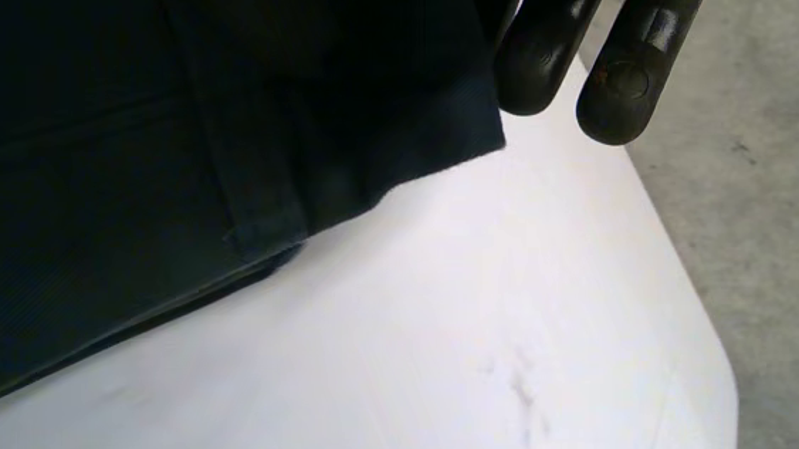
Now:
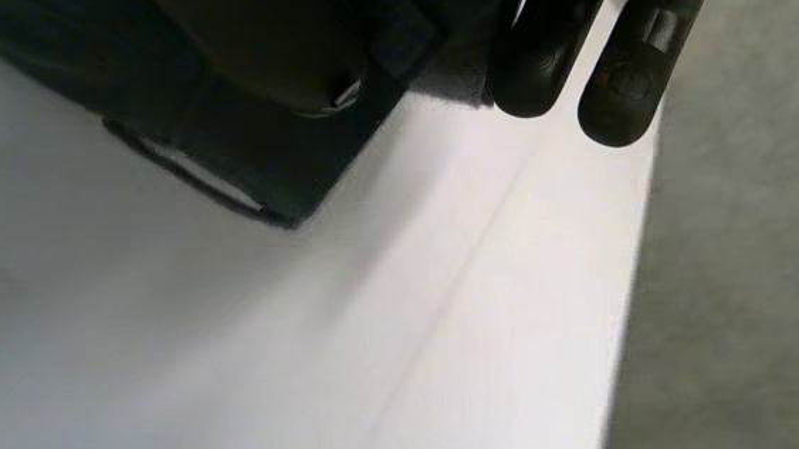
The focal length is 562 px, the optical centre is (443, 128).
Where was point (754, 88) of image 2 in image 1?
out of view
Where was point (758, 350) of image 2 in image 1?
out of view
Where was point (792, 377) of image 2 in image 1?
out of view
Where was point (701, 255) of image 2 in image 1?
out of view
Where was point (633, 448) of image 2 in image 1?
out of view
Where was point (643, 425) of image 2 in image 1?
out of view
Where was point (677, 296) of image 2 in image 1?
out of view
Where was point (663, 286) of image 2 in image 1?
out of view
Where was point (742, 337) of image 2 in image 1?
out of view
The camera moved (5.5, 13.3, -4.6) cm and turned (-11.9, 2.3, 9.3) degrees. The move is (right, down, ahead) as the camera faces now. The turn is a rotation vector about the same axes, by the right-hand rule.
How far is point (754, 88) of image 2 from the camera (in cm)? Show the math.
In image 1: out of view, so can't triangulate
Estimated depth ~ 66.5 cm
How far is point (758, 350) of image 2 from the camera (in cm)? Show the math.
In image 1: out of view, so can't triangulate
Estimated depth ~ 82.7 cm
